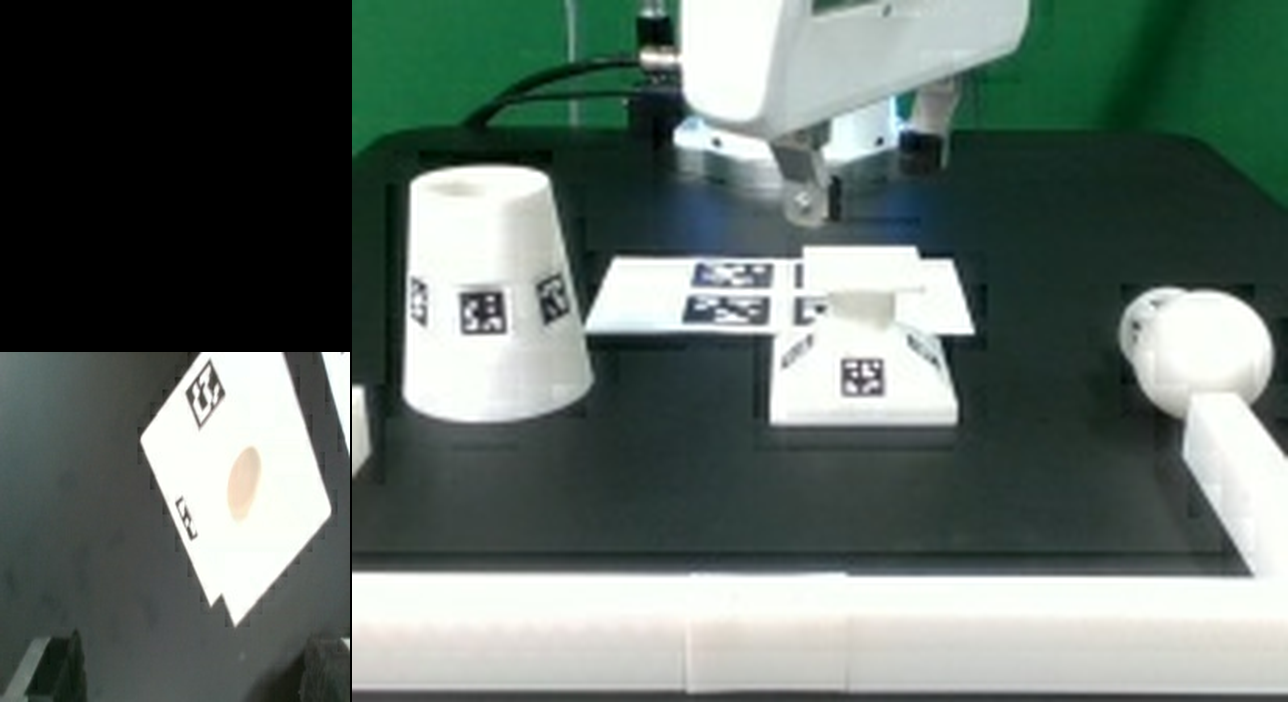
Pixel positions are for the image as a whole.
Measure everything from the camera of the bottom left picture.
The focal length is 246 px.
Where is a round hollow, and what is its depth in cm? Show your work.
Position in the image: (242, 482)
Opposite edges: (228, 479), (255, 487)
Apparent size = sqrt((255 - 228)^2 + (487 - 479)^2) = 28 px
True size: about 2.1 cm
Distance = focal length * true size / apparent size = 246 * 2.1 / 28 = 18.4 cm
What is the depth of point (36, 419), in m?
0.175
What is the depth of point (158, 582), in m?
0.196
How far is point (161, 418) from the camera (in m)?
0.177
